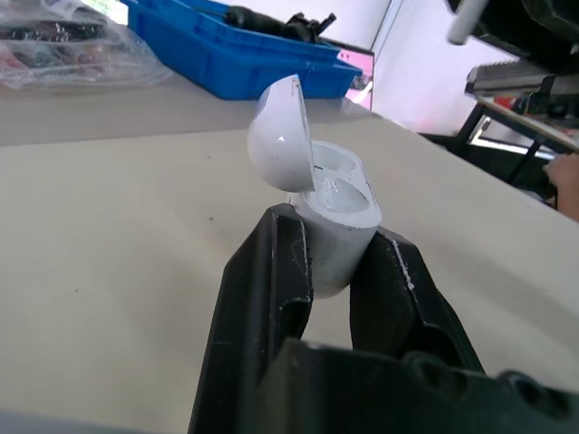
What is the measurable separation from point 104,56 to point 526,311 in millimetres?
424

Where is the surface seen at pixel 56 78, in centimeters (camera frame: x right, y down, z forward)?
(-19.1, -11.4, 30.6)

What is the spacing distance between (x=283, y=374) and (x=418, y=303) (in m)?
0.029

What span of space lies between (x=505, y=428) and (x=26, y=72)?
36.8 cm

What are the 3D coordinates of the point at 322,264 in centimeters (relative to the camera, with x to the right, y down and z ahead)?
(0.7, 1.0, 8.2)

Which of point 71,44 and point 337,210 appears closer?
point 337,210

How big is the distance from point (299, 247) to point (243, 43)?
0.397 metres

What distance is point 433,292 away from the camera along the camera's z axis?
0.221ft

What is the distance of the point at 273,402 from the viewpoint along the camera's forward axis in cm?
4.8

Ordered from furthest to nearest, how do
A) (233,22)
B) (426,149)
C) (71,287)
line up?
(426,149) > (233,22) > (71,287)

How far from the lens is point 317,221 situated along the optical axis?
77 mm

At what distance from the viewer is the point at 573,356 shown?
0.249 m

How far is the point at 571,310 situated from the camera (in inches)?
11.83

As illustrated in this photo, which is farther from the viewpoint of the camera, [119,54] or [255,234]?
[119,54]

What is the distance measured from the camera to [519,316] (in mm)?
270

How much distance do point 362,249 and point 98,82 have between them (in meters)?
0.343

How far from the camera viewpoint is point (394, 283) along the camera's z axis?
0.229 ft

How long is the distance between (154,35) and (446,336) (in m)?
0.514

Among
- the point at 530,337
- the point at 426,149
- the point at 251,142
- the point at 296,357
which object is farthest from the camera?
the point at 426,149

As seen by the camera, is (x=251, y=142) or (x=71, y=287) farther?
(x=71, y=287)

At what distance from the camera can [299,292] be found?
62 mm

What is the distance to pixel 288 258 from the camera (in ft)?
0.218

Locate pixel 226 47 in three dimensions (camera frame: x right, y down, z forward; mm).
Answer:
(-69, -186, 407)
